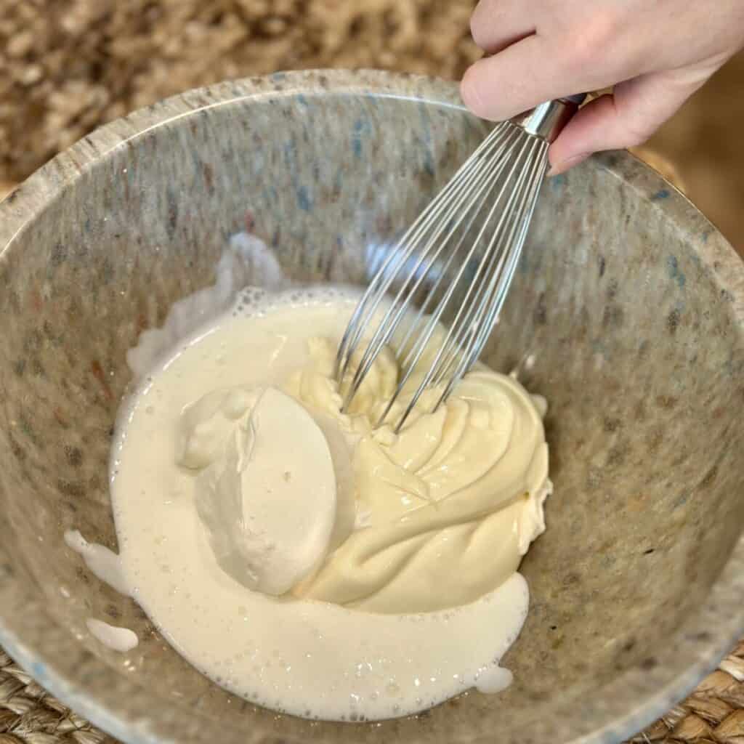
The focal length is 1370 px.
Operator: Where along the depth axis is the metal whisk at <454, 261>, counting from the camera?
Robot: approx. 507 mm
